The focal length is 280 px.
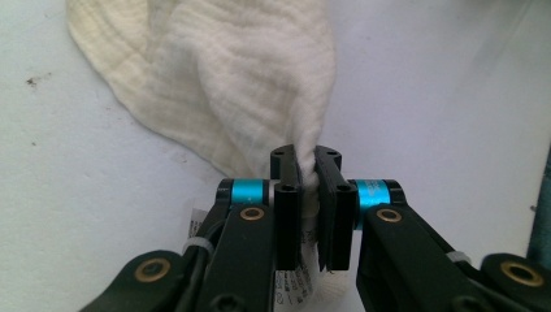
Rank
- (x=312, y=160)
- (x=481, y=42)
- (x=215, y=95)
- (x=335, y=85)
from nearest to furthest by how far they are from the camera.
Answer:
(x=312, y=160)
(x=215, y=95)
(x=335, y=85)
(x=481, y=42)

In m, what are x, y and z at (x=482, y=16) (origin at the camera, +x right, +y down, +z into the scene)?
(0.156, -0.106, 0.211)

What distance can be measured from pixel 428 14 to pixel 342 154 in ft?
0.472

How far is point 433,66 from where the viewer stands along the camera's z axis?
183 mm

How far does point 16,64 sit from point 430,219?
245 millimetres

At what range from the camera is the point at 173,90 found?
0.137 meters

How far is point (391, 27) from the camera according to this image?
0.653 ft

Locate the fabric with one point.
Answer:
(228, 83)

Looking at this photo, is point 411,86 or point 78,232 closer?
point 78,232

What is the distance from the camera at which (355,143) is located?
0.498 ft

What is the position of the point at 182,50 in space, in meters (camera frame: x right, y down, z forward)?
(-0.045, -0.051, 0.136)

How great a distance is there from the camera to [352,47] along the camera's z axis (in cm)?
18.8

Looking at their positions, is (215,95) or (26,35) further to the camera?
(26,35)

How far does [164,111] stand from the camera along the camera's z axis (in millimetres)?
140

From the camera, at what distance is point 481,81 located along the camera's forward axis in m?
0.179

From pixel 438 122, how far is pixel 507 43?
0.325ft

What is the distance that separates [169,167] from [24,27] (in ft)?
0.480

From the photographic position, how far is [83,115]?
151mm
